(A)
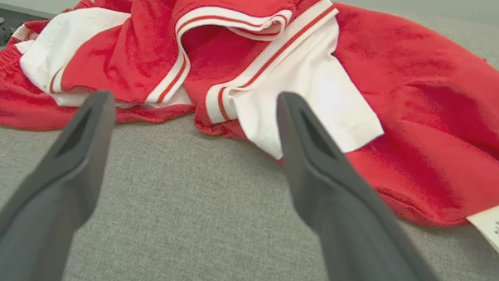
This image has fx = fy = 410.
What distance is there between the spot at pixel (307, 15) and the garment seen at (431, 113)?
about 110 millimeters
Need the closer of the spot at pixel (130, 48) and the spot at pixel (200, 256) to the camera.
the spot at pixel (200, 256)
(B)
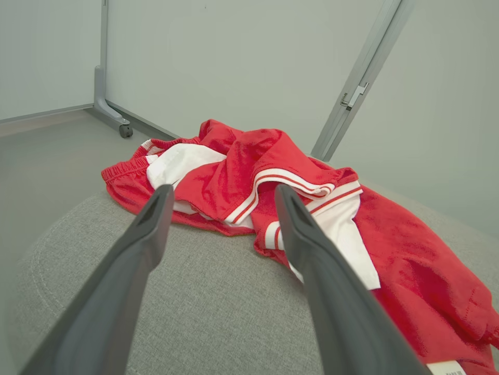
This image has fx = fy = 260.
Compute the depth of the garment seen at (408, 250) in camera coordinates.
about 268 millimeters
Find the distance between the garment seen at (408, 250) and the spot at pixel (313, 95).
about 582 millimeters
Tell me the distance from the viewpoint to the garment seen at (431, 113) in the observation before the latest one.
about 277 millimeters
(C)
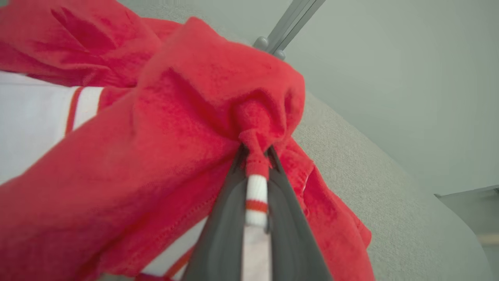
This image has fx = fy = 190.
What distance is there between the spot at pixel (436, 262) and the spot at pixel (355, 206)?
about 179 millimeters
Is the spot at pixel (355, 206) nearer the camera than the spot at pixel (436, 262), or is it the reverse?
the spot at pixel (355, 206)
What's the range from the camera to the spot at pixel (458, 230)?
about 360 millimeters
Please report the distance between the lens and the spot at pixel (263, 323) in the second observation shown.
about 220 millimeters
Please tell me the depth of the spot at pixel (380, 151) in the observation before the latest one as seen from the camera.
about 759 millimeters
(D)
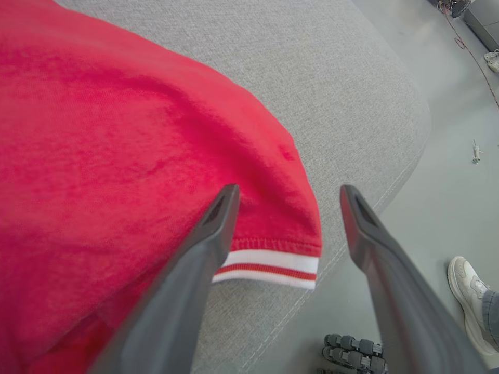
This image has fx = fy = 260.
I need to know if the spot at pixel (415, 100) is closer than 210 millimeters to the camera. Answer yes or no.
no
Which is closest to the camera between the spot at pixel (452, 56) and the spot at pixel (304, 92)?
the spot at pixel (304, 92)
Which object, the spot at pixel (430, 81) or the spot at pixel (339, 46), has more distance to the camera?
the spot at pixel (430, 81)
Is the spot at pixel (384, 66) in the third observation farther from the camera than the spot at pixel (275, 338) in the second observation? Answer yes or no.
yes
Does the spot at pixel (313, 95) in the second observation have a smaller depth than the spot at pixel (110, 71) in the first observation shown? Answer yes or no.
no
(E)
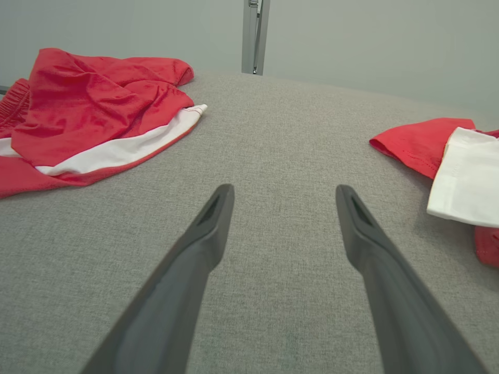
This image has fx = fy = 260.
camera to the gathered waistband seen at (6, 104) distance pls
about 266 millimeters
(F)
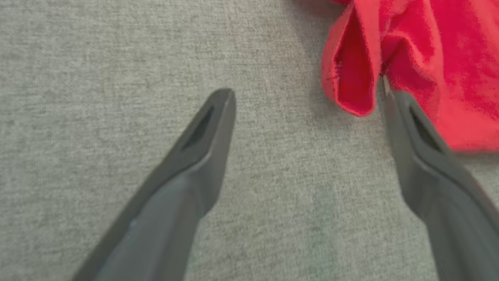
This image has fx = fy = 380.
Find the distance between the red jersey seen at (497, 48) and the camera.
about 148 millimeters
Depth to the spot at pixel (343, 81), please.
about 134 millimeters
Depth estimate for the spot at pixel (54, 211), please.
about 113 millimeters
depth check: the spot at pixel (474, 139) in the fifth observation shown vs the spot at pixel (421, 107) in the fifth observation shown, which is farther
the spot at pixel (421, 107) in the fifth observation shown
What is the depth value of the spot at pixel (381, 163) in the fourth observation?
about 262 millimeters
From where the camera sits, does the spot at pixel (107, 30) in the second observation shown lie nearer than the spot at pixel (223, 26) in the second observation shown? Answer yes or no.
no
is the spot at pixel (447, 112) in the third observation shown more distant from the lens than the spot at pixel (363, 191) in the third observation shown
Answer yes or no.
yes
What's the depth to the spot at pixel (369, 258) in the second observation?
about 268 millimeters
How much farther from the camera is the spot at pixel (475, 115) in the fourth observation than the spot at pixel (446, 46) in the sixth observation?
1160 millimeters
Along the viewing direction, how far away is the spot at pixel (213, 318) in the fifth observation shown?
about 169 millimeters
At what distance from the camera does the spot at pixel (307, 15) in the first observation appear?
about 313 millimeters
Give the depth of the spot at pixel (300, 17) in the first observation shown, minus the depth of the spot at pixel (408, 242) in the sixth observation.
163 millimeters
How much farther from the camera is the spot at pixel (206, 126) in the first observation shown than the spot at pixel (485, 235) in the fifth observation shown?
103 millimeters
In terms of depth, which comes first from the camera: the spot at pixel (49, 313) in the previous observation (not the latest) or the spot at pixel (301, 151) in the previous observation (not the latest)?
the spot at pixel (49, 313) in the previous observation (not the latest)
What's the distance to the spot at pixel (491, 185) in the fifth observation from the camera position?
about 182 millimeters
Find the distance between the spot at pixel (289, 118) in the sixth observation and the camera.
about 140 millimeters
